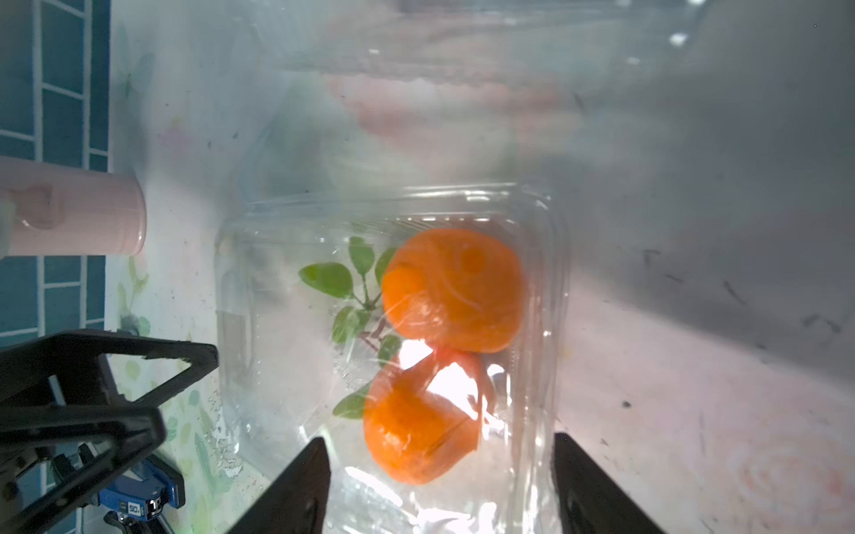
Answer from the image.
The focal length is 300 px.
Does the container near x=301, y=357 lie on the left-hand or right-hand side of the gripper? Answer in JSON.
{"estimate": "left"}
Tell me how much farther the gripper must advance to line up with the container near x=301, y=357. Measure in mm. A rough figure will do. Answer in JSON.
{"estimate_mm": 125}
